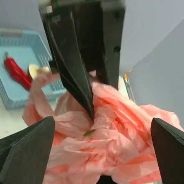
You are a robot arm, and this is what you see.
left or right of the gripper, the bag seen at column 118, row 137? right
